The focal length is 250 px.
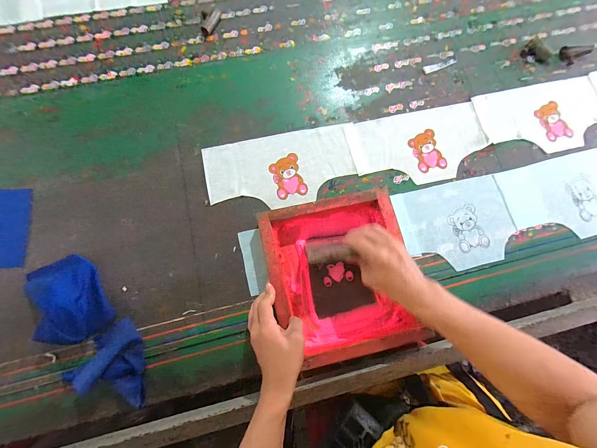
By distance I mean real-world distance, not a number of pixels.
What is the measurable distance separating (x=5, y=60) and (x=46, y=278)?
0.473m

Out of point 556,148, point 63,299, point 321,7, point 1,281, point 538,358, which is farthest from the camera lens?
point 321,7

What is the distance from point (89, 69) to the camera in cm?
53.2

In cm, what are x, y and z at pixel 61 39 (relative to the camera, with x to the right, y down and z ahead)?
(-50.2, -38.9, 53.8)

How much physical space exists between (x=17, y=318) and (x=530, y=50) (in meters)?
1.164

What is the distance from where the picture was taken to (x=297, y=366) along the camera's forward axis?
359mm

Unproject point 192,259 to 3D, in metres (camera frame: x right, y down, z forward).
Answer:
(-0.197, 0.067, 0.473)

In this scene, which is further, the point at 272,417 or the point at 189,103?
the point at 189,103

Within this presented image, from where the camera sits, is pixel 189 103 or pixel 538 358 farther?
pixel 189 103

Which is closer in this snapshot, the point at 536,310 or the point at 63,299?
the point at 63,299

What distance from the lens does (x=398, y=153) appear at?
519mm

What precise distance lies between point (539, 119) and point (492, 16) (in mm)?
266

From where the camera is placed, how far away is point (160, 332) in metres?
0.439

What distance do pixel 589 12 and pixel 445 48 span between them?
34.6 cm

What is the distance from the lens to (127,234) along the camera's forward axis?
1.569 feet

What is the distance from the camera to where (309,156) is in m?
0.511

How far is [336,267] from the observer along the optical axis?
47.0cm

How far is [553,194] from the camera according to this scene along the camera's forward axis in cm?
50.9

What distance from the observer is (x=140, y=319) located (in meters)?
0.440

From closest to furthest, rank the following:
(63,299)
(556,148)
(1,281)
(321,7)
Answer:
(63,299) < (1,281) < (556,148) < (321,7)

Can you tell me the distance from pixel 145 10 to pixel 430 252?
2.588 ft

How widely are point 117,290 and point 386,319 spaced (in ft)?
1.587

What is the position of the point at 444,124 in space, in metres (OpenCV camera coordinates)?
(0.303, -0.207, 0.527)
